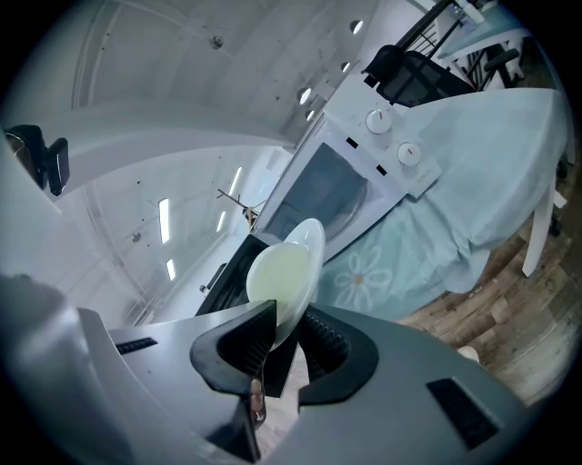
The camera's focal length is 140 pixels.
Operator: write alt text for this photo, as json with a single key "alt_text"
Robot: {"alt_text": "a tilted fisheye view of a gripper holding a pale dish in front of a white microwave on a cloth-covered table"}
Operator: How far is the surface at x=227, y=240 from where the picture was taken? Answer in a sentence.
Robot: Its depth is about 574 cm.
Operator: Distance of the surface at x=359, y=237 from the lens? Tell me briefly.
Robot: 34 cm.
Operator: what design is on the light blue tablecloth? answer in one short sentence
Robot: it has a pale flower with looped petals on it.
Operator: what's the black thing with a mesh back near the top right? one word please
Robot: chair
